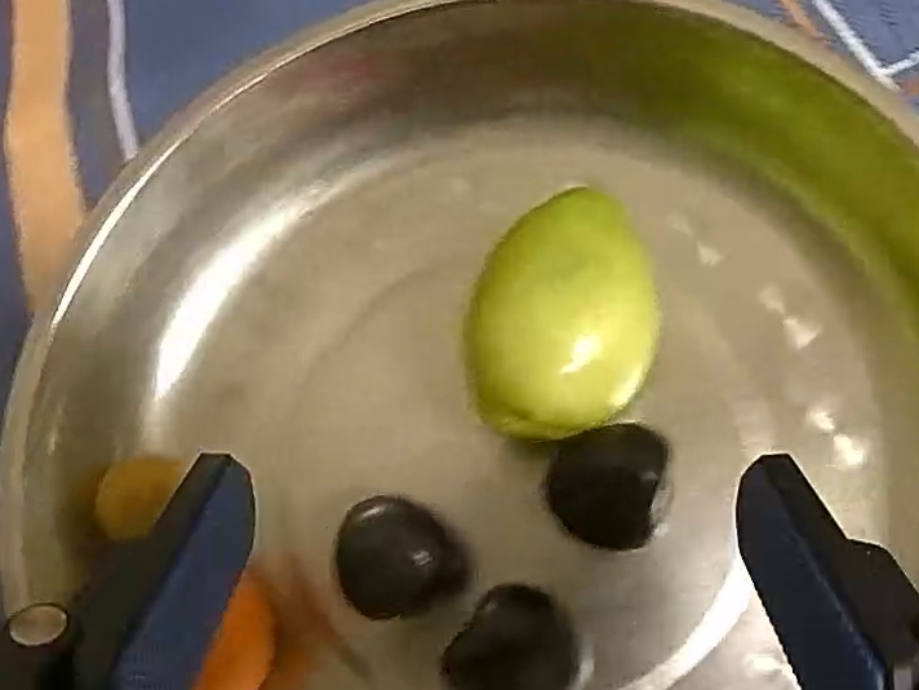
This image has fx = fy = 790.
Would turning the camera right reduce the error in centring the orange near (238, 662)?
No.
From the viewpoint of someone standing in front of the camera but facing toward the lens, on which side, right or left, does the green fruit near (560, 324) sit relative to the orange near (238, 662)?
Left.
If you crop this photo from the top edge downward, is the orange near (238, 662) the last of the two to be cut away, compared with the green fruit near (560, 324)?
Yes.
